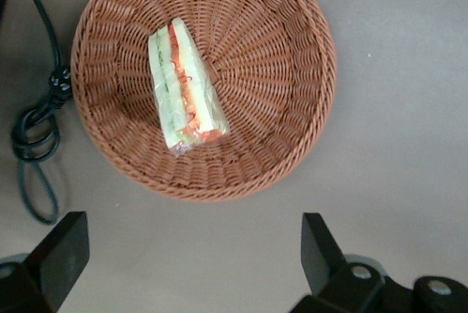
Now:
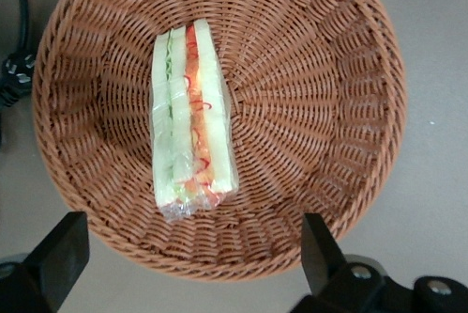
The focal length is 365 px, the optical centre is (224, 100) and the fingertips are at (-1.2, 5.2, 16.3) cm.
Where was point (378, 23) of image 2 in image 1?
out of view
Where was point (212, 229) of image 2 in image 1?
[220, 166]
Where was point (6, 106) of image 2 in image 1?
[57, 109]
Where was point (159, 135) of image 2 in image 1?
[161, 104]
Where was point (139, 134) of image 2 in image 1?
[153, 109]
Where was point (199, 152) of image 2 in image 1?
[187, 109]
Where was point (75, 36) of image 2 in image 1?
[93, 49]
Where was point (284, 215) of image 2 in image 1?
[269, 145]
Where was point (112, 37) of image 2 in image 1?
[118, 43]
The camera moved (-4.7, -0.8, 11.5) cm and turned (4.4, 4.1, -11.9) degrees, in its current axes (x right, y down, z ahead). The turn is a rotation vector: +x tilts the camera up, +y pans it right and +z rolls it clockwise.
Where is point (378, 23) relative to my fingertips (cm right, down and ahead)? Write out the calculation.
Same point in image 1: out of view, so can't triangulate
Depth ≈ 27.6 cm
Right of the camera = (x - centre x) × depth / focal length = (378 - 224) × 27.6 / 365 = 11.6 cm
Down from the camera = (y - centre y) × depth / focal length = (23 - 100) × 27.6 / 365 = -5.8 cm
From the fingertips = (right, down, depth) - fingertips = (11.6, -5.8, 27.6) - (-1.2, 5.2, 16.3) = (12.8, -11.0, 11.3) cm
If I closed now, would that point be between the fingertips? no
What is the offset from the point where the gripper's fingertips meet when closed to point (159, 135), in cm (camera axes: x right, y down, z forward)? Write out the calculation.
Same point in image 1: (161, 104)
Lens distortion: small
Without the rotation = (161, 104) rotated by (-4.4, -4.1, 11.9) degrees = (131, 116)
Parallax in x = 131 - 159 = -28 px
Pixels from centre = 131 - 224 = -93 px
Depth = (focal length × move right - pixels from centre × move ahead) / parallax = (365 × (-4.7) - (-93) × 11.5) / (-28) = (-1715.5 - (-1069.5)) / (-28) = -646 / (-28) = 23.1 cm
Right of the camera = (x - centre x) × depth / focal length = (159 - 224) × 23.1 / 365 = -4.1 cm
Down from the camera = (y - centre y) × depth / focal length = (135 - 100) × 23.1 / 365 = 2.2 cm
From the fingertips = (right, down, depth) - fingertips = (-4.1, 2.2, 23.1) - (-1.2, 5.2, 16.3) = (-2.9, -3.0, 6.8) cm
If I closed now, would that point be between the fingertips? no
